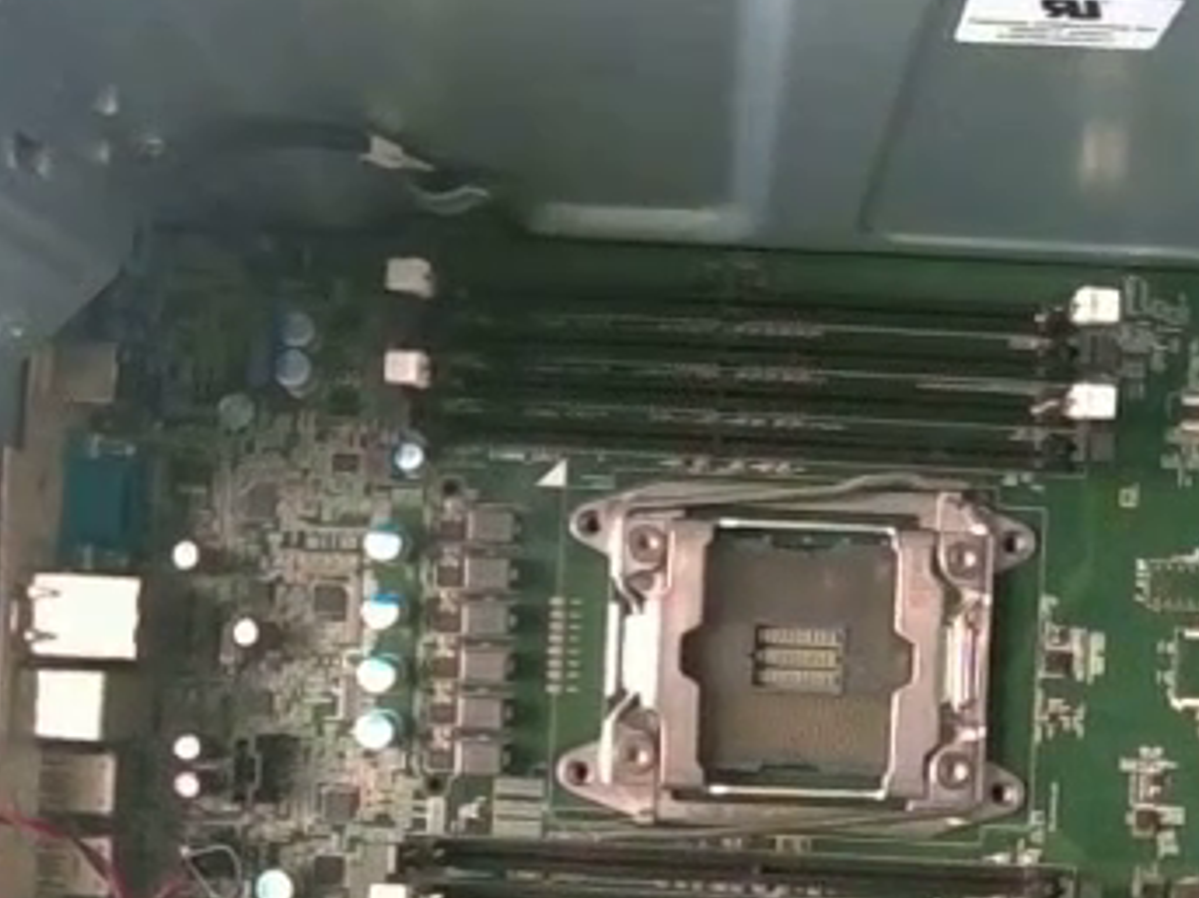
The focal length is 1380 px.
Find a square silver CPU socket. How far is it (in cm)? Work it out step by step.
Location: (798, 627)
Edges: (609, 651), (987, 661)
Size in the image = sqrt((987 - 609)^2 + (661 - 651)^2) = 378 px
True size: about 8.3 cm
Depth = focal length * true size / size in the image = 1380 * 8.3 / 378 = 30.3 cm
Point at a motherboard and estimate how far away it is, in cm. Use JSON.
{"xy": [728, 679], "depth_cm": 30.7}
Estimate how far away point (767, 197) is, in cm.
28.1
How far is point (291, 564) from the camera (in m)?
0.312
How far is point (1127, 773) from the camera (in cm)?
30.8
